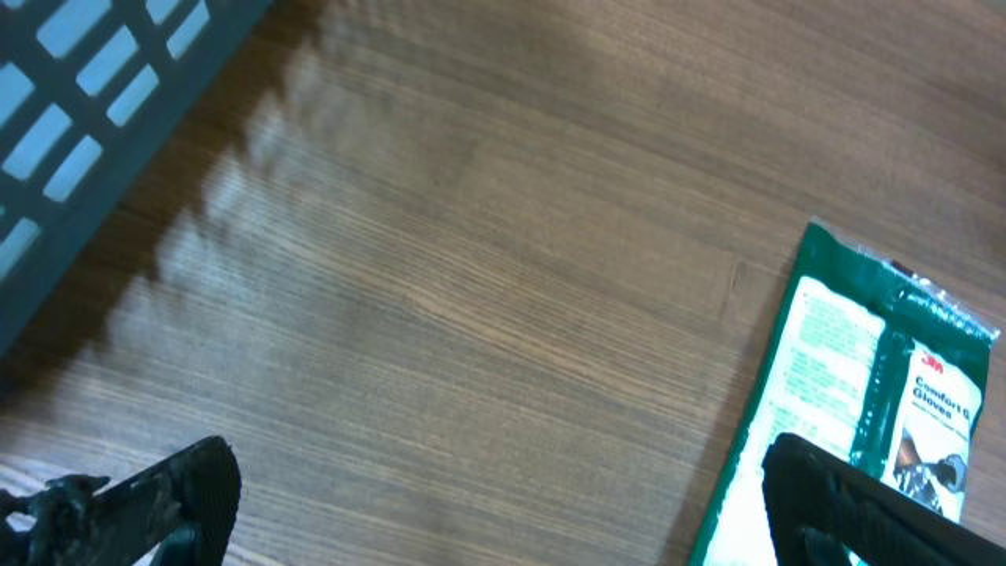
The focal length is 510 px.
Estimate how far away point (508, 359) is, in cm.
25.4
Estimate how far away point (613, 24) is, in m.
0.315
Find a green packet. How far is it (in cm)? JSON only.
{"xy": [874, 363], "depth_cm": 27.6}
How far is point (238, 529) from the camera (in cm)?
8.3
